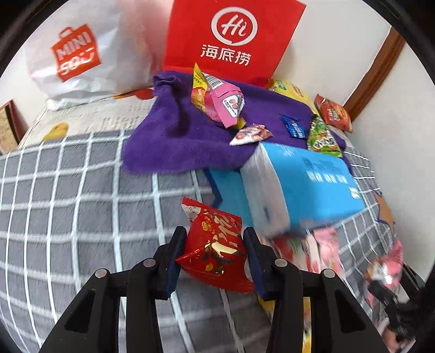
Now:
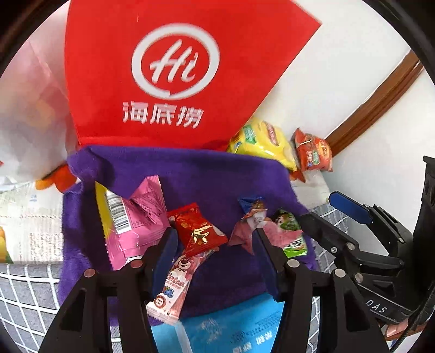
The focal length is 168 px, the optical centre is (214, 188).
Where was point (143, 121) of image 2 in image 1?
[213, 57]
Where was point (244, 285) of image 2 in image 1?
hidden
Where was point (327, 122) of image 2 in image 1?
[340, 90]
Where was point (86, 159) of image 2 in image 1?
[172, 74]
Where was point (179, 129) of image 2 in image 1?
[236, 65]
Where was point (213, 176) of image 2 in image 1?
[260, 102]
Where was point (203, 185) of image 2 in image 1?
[253, 105]
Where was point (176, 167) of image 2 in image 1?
hidden
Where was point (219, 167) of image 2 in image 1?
[263, 98]
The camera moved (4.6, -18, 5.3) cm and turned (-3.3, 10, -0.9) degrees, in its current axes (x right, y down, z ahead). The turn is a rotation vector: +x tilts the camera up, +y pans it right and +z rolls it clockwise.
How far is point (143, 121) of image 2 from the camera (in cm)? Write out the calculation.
In image 1: (213, 57)
Lens distortion: too large to triangulate
Depth by eye ≈ 17.4 cm
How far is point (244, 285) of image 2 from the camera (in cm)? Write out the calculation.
In image 1: hidden, so can't triangulate
Depth by eye ≈ 19.2 cm
